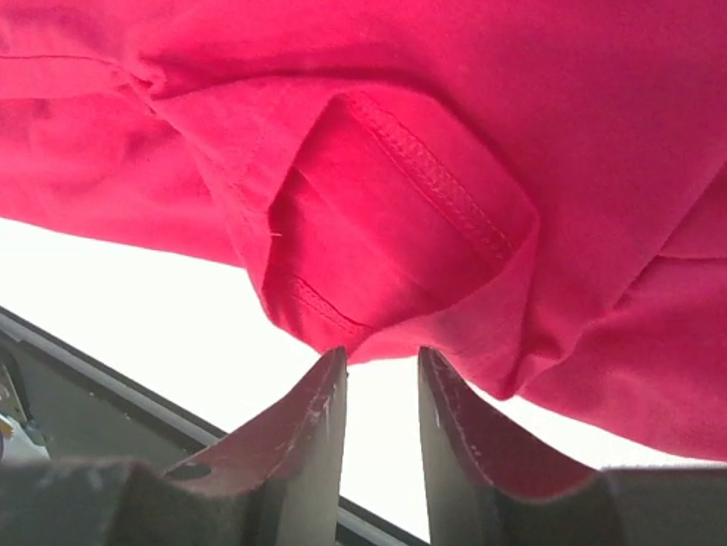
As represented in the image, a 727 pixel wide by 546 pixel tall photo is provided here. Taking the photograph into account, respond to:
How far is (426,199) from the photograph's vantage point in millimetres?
167

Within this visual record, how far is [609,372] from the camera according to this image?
6.37 inches

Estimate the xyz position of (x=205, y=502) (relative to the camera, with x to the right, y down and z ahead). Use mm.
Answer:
(-12, 17, 41)

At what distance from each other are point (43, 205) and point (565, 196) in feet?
0.928

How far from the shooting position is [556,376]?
0.175 metres

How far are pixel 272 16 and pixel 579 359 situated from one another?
0.438ft

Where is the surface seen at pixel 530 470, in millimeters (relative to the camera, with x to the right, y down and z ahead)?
(21, 25, 70)

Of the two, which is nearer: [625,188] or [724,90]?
[724,90]

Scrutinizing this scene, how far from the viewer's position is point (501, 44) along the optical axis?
0.138m

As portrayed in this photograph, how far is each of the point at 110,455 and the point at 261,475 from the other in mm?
411

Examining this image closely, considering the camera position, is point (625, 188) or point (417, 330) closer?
point (625, 188)

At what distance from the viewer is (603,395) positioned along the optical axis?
167mm

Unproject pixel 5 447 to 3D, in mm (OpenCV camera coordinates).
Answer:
(-360, 175, 577)

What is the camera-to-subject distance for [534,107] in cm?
14.1

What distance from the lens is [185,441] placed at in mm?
359

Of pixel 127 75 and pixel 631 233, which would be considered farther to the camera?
pixel 127 75

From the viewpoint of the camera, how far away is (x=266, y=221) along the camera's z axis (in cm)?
18.2

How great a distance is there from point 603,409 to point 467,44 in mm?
112

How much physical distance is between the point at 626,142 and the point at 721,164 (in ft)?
0.067

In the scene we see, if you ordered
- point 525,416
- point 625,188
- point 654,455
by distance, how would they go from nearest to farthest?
point 625,188 → point 654,455 → point 525,416

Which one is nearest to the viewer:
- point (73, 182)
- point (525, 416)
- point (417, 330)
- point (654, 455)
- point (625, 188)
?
point (625, 188)

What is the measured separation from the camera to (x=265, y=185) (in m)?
0.171
